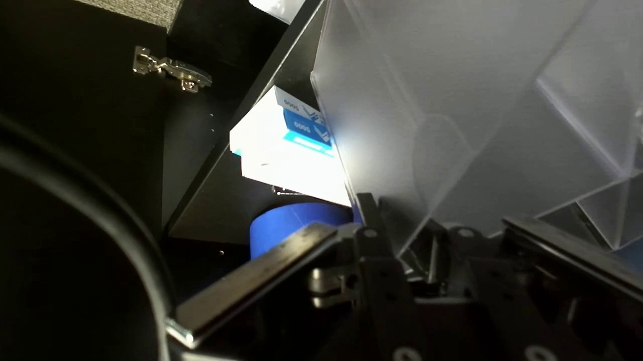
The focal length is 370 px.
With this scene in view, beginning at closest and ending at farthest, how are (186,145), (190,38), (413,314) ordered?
(413,314) → (186,145) → (190,38)

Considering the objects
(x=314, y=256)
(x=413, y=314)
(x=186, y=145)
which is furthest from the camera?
(x=186, y=145)

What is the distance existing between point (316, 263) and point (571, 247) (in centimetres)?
7.8

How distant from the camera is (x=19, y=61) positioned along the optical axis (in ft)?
1.475

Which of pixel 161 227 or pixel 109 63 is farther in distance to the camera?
pixel 109 63

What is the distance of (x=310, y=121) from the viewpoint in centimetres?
25.5

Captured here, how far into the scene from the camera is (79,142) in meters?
0.421

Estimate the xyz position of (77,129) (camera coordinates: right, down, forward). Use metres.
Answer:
(-0.284, -0.061, 0.431)

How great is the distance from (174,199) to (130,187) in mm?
49

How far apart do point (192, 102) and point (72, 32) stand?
188mm

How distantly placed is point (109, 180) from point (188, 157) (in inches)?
3.75

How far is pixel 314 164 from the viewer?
0.258 metres

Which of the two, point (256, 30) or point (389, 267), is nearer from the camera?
point (389, 267)

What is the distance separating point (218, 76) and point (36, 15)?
0.816 ft

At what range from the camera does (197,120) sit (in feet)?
1.709

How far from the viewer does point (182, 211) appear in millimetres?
365

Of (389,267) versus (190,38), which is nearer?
(389,267)

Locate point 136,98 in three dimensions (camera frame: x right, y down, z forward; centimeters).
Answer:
(-24.9, -11.2, 49.8)

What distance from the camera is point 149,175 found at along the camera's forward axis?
0.434 meters

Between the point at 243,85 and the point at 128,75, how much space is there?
173 millimetres

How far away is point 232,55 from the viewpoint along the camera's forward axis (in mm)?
628

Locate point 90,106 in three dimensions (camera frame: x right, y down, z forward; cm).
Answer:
(-28.6, -9.3, 45.8)

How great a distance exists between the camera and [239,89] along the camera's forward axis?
605mm
